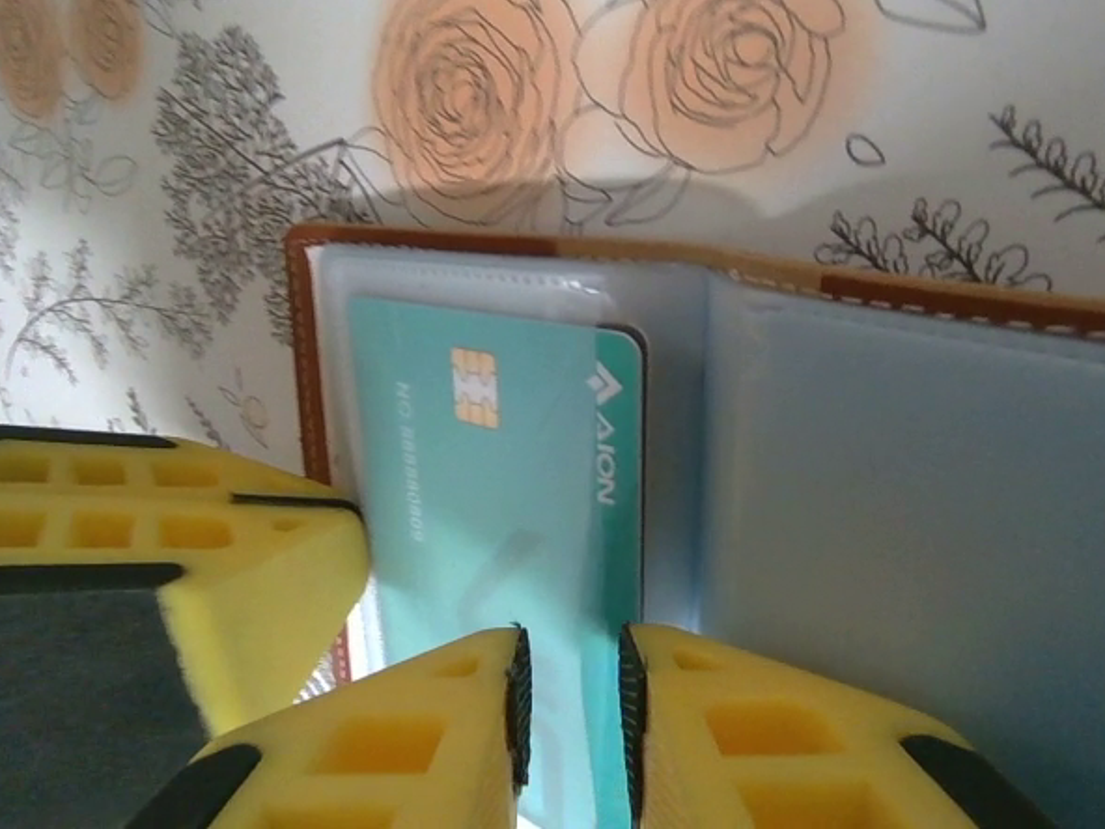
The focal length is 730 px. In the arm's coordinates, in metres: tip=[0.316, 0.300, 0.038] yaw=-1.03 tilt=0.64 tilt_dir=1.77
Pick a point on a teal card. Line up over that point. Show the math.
Teal card: pixel (497, 495)
Where the gripper would land: (605, 632)
Error right in the image ≈ -0.019 m
Error up in the image ≈ 0.016 m
Image right, in the arm's axes = (cos(yaw), sin(yaw)) = (cos(-1.03), sin(-1.03)) = (0.515, -0.857)
Image up, in the arm's axes = (-sin(yaw), cos(yaw)) = (0.857, 0.515)
Move = error right * image right + error up * image up = -0.019 * (0.515, -0.857) + 0.016 * (0.857, 0.515) = (0.004, 0.025) m
Target = tip + move = (0.316, 0.300) + (0.004, 0.025) = (0.320, 0.325) m
Distance to move = sqrt(0.004^2 + 0.025^2) = 0.025 m
Lined up already (within 0.02 m)? 0.025 >= 0.02, so no
